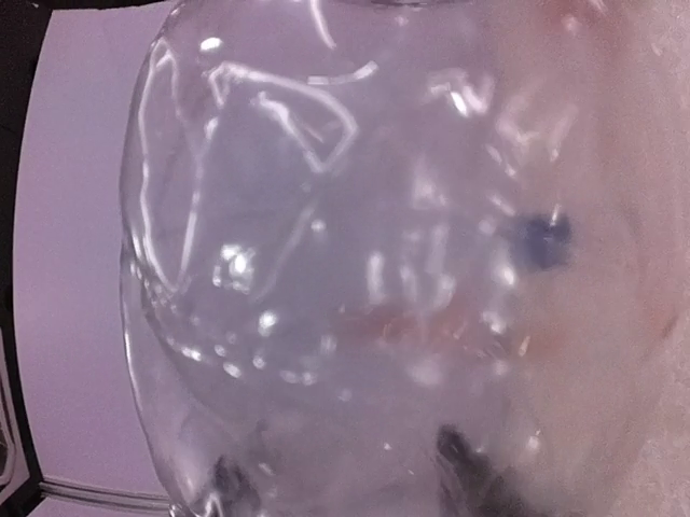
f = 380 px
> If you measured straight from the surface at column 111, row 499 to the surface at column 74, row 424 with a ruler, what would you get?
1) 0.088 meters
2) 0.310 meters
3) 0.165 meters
3) 0.165 meters
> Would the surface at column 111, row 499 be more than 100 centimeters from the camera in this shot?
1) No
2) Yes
1) No
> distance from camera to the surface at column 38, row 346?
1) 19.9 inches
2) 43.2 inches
1) 19.9 inches
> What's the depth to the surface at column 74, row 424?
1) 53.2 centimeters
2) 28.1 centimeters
1) 53.2 centimeters
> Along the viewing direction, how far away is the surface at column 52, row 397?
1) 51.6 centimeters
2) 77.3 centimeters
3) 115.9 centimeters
1) 51.6 centimeters
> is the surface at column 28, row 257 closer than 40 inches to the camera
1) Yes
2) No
1) Yes
